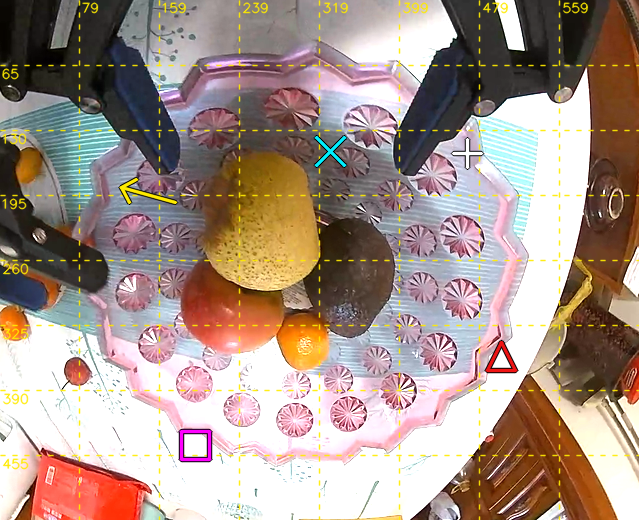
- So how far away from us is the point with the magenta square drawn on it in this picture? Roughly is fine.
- 30 cm
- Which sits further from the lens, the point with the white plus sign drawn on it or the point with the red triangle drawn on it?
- the point with the red triangle drawn on it
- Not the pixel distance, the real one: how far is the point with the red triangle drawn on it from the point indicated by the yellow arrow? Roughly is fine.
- 34 cm
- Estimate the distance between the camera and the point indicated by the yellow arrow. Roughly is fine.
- 14 cm
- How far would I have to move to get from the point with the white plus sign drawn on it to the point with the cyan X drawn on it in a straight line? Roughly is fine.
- 8 cm
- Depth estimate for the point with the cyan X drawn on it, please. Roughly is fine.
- 17 cm
